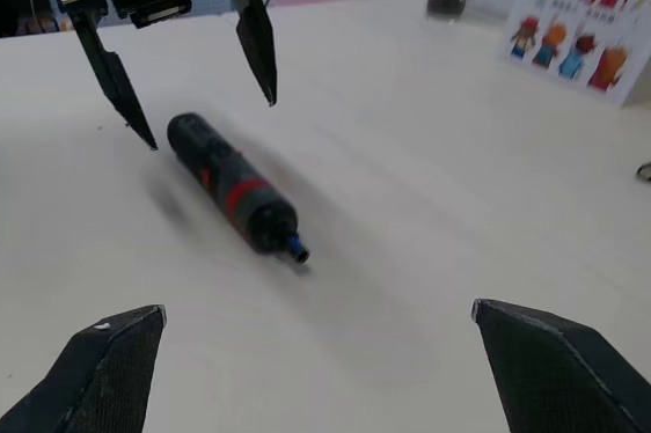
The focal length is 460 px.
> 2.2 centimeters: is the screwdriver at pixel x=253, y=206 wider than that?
Yes.
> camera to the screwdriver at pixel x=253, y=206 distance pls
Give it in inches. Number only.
10.7
